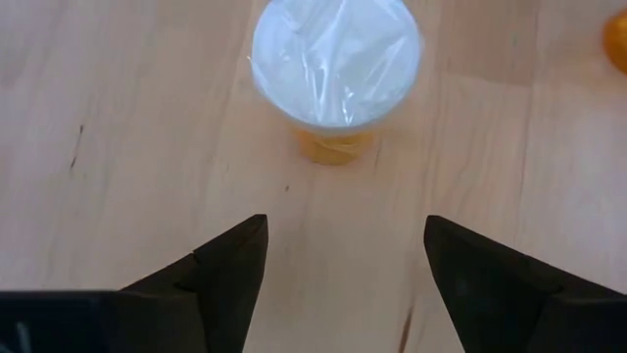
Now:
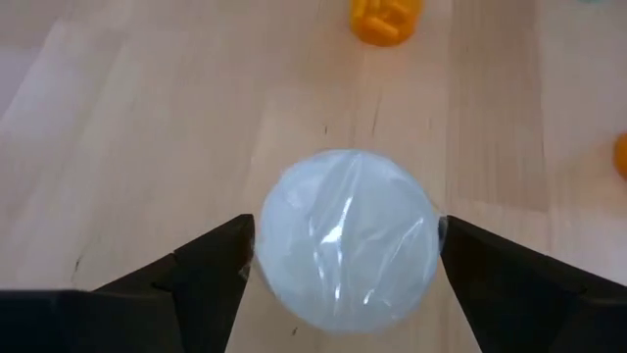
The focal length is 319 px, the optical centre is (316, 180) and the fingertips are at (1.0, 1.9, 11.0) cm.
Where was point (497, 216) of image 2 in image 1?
[481, 90]
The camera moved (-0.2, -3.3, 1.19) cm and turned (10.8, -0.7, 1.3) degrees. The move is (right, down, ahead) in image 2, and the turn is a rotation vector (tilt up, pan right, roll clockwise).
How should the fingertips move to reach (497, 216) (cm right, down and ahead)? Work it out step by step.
In image 1: (481, 90)
Lens distortion: small
Without the rotation = (481, 90) rotated by (-10.8, 0.7, -1.3) degrees = (479, 148)
Parallax in y = 148 − 216 = -68 px
Pixels from centre = 148 − 180 = -32 px
Depth = (focal length × move down − pixels from centre × move ahead) ÷ parallax = (319 × (-3.3) − (-32) × 1.19) ÷ (-68) = (-1052.7 − (-38.08)) ÷ (-68) = -1014.62 ÷ (-68) = 14.9 cm
Right of the camera = (x − centre x) × depth ÷ focal length = (497 − 316) × 14.9 ÷ 319 = 8.5 cm
Down from the camera = (y − centre y) × depth ÷ focal length = (216 − 180) × 14.9 ÷ 319 = 1.7 cm
Offset = (right, down, depth) − fingertips = (8.5, 1.7, 14.9) − (1.0, 1.9, 11.0) = (7.5, -0.2, 3.9) cm
Would the fingertips close on that exact spot? no
